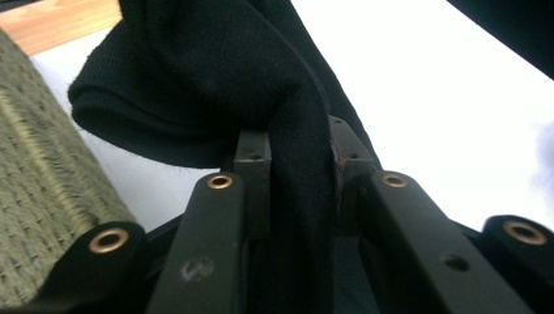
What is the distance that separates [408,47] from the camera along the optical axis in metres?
0.380

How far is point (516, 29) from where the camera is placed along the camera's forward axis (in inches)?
17.31

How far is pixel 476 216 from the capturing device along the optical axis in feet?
0.952

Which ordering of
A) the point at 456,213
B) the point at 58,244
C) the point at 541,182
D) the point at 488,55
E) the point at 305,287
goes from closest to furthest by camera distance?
the point at 305,287
the point at 58,244
the point at 456,213
the point at 541,182
the point at 488,55

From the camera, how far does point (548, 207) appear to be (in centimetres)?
30.8

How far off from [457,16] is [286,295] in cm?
50.5

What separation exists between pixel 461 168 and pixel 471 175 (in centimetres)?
1.2

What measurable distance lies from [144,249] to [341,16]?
40.4 centimetres

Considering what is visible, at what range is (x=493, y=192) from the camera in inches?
12.03

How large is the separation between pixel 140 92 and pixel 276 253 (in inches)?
2.92

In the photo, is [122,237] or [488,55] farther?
[488,55]

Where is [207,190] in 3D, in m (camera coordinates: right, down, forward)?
(-0.018, 0.009, 0.073)

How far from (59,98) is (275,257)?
0.287 metres

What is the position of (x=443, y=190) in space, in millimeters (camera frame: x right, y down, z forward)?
(177, 36, 297)

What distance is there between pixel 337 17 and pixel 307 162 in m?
0.355

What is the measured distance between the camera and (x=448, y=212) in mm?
287

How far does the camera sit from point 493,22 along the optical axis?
17.17 inches

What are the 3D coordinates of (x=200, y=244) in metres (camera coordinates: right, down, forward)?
(-0.015, 0.017, 0.057)

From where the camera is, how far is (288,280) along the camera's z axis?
91 mm

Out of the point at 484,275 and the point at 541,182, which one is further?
the point at 541,182

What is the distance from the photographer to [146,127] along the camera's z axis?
0.341ft

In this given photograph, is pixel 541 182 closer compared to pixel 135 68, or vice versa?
pixel 135 68

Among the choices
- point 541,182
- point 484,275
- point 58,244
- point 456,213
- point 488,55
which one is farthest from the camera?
point 488,55
